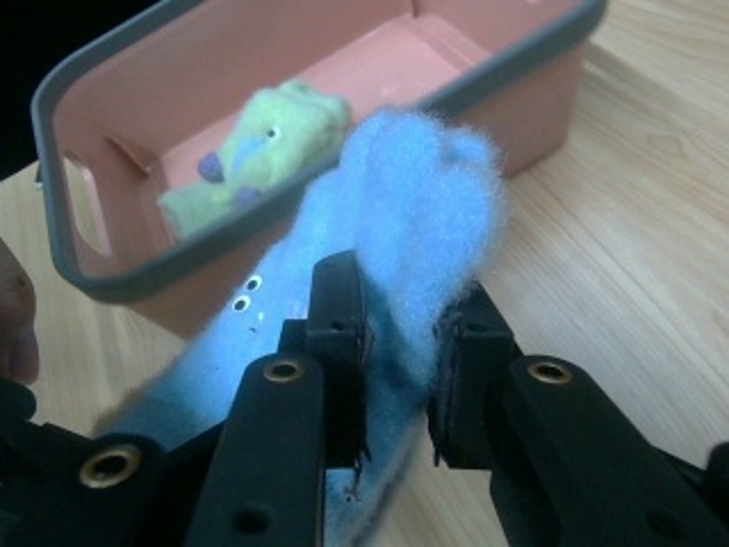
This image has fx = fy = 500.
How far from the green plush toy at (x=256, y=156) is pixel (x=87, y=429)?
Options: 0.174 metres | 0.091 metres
0.174 metres
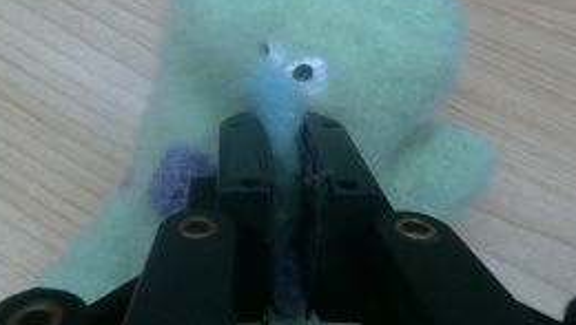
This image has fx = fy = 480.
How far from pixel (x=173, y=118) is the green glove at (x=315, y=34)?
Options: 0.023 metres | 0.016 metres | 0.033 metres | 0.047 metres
0.033 metres
